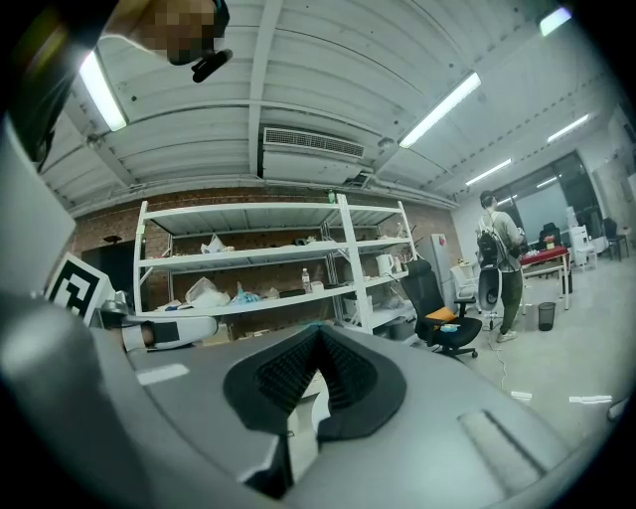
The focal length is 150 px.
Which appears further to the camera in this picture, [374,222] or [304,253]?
[374,222]

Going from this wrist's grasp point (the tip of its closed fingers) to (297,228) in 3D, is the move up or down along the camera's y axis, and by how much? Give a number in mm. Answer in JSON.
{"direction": "up", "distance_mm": 362}

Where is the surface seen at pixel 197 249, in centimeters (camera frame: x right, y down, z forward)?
(-145.3, -3.2, 150.7)

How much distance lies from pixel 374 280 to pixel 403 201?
8.001ft

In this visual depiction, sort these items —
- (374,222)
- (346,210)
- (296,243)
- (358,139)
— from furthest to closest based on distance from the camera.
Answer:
(374,222) → (358,139) → (346,210) → (296,243)

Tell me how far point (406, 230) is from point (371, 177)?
99.5 centimetres

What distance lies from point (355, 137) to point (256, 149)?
1284 millimetres

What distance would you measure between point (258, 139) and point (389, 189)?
221.6cm

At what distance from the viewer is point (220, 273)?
1535mm

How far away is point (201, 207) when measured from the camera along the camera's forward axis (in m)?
1.041

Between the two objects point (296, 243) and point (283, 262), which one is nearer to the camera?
point (296, 243)

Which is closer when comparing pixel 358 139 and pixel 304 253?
pixel 304 253

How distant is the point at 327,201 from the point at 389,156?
114.7 cm

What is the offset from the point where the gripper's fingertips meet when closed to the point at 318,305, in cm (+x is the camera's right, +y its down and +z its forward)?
(0.8, 63.5, 173.0)

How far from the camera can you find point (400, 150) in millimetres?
1673

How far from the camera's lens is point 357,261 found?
1418 mm

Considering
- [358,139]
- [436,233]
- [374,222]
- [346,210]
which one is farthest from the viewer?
[436,233]

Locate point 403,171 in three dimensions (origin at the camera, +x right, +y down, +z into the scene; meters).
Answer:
(1.635, -1.534, 2.429)

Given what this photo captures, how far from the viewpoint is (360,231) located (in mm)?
2283

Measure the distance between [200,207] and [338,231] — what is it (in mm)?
1707

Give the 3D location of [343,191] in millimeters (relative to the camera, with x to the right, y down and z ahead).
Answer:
(413, -1001, 2357)

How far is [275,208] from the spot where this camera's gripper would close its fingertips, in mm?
1308

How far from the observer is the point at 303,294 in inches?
47.63

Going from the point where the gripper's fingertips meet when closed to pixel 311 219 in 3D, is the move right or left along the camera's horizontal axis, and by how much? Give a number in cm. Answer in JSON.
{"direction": "left", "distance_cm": 7.6}

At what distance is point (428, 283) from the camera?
1369 millimetres

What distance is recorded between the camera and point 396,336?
1.522 metres

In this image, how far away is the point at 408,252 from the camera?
8.039 feet
